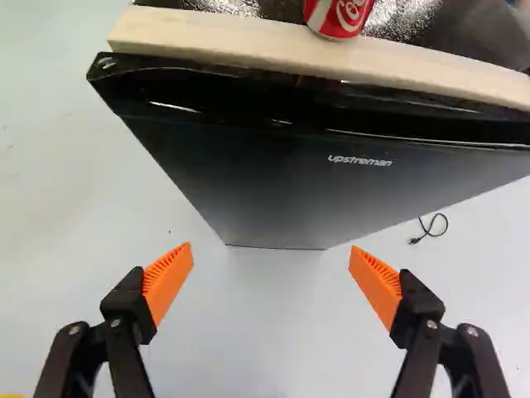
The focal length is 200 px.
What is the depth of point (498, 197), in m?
1.153
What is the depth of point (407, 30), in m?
0.202
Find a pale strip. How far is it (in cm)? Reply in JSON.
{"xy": [249, 42], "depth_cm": 16.6}
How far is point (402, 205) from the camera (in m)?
0.345
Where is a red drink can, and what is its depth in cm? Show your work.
Pixel: (339, 16)
Endpoints: (305, 19), (366, 19)
Size in pixels = 366 - 305 = 61 px
Physical size ≈ 5.2 cm
Depth = focal length · physical size / size in pixels = 200 · 5.2 / 61 = 17.0 cm
